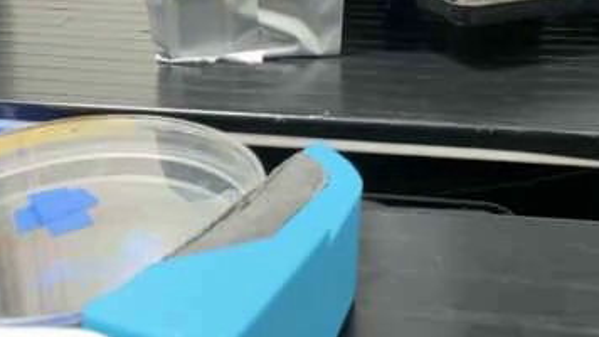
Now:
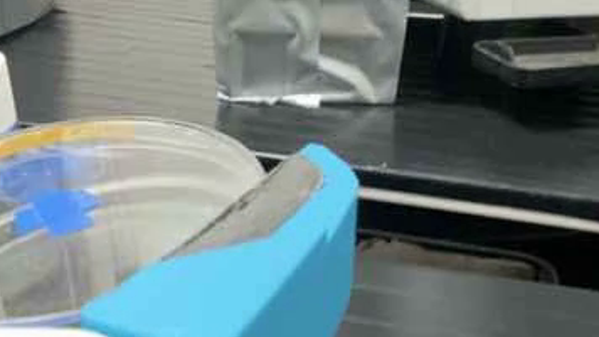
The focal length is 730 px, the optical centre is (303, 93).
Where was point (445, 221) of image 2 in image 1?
[393, 166]
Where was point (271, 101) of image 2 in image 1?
[212, 60]
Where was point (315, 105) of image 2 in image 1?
[258, 60]
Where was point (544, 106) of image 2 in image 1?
[492, 47]
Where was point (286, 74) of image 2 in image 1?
[226, 31]
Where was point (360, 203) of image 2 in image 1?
hidden
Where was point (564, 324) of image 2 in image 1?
[506, 250]
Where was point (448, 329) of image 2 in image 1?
[385, 265]
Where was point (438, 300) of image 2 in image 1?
[376, 238]
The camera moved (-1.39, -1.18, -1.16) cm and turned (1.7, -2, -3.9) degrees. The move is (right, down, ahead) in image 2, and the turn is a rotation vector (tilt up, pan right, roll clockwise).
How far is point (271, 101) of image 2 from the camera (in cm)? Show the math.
Same point in image 1: (212, 60)
Lens distortion: small
With the camera's turn undone = (212, 60) rotated by (-1.7, 2, 3.9) degrees = (240, 77)
Shift in x = 240 − 271 = -31 px
Pixels from centre = 240 − 303 = -63 px
Depth = (focal length × move right − pixels from centre × move ahead) / shift = (730 × (-1.39) − (-63) × (-1.16)) / (-31) = (-1014.7 − 73.08) / (-31) = -1087.78 / (-31) = 35.1 cm
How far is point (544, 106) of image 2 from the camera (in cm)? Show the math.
Same point in image 1: (492, 47)
Lens distortion: small
With the camera's turn undone = (492, 47) rotated by (-1.7, 2, 3.9) degrees = (521, 82)
Shift in y = 82 − 106 = -24 px
Pixels from centre = 82 − 93 = -11 px
Depth = (focal length × move down − pixels from centre × move ahead) / shift = (730 × (-1.18) − (-11) × (-1.16)) / (-24) = (-861.4 − 12.76) / (-24) = -874.16 / (-24) = 36.4 cm
